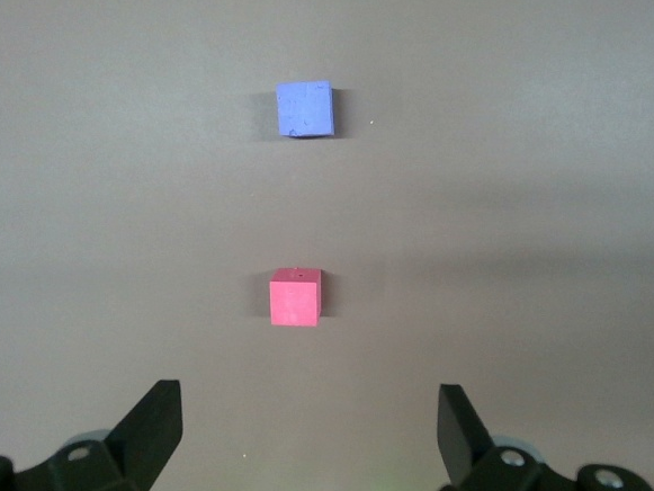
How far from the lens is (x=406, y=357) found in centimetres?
62.3

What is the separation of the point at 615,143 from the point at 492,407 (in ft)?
1.30

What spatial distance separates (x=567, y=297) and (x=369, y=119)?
1.187 ft

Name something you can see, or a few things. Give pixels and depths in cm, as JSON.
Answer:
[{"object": "purple-blue cube", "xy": [304, 109], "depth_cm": 49.8}, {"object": "red-pink cube", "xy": [295, 298], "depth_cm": 55.3}]

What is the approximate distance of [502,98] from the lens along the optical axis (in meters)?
0.54

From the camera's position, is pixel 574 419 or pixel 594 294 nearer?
pixel 594 294

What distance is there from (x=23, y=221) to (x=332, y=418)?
52.5 cm

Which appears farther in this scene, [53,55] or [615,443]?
[615,443]

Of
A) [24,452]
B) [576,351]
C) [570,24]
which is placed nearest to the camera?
[570,24]

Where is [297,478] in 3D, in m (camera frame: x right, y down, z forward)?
(-0.046, 0.364, 0.682)

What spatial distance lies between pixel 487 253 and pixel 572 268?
11.6cm

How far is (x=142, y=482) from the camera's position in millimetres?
128

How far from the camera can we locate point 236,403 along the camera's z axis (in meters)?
0.66

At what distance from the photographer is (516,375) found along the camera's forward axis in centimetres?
61.8

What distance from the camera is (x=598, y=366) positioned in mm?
606

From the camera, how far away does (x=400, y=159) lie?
562mm

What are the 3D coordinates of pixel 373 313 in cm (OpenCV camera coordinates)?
(6.5, 9.5, 61.2)

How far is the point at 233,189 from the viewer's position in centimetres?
58.6
